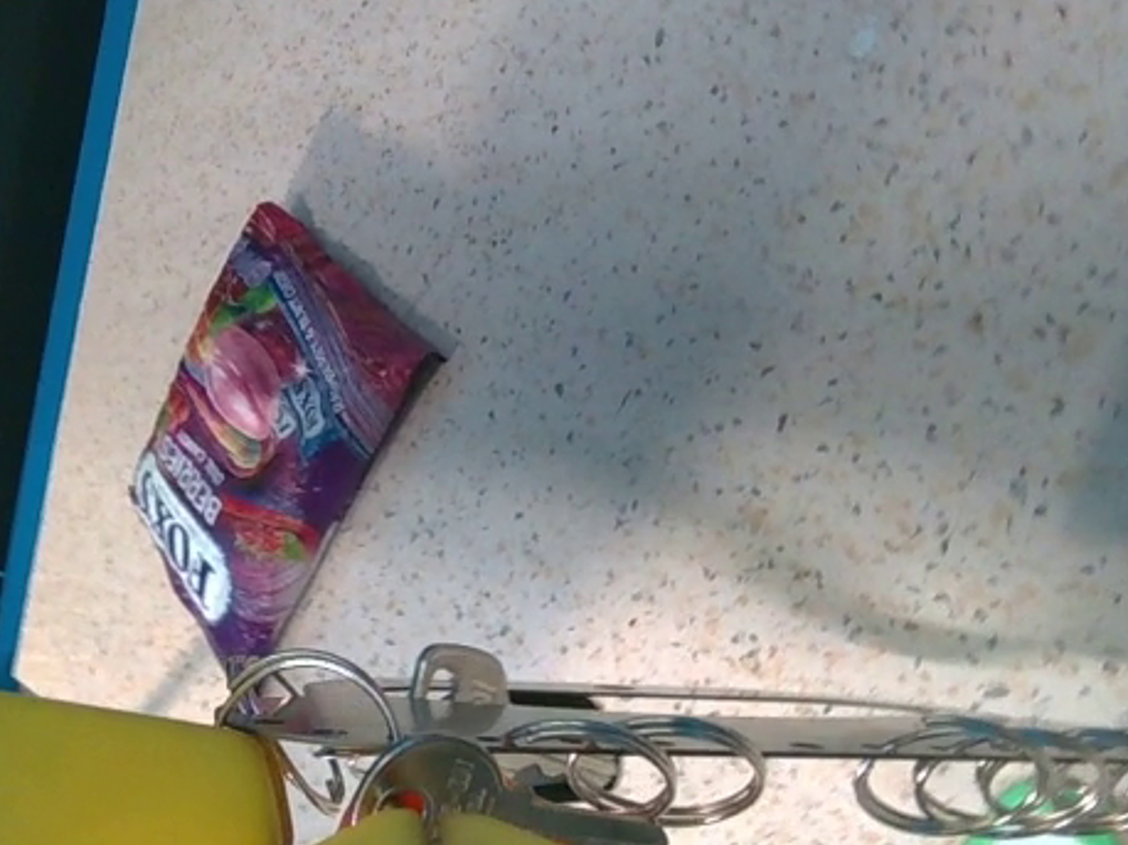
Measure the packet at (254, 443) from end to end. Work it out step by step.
Actual size: about 14.4 cm
Edges: (173, 583), (352, 276)
Size in pixels = sqrt((352 - 173)^2 + (583 - 276)^2) = 355 px
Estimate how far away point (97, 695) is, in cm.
48.9
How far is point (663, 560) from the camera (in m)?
0.256
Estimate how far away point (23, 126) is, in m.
0.608
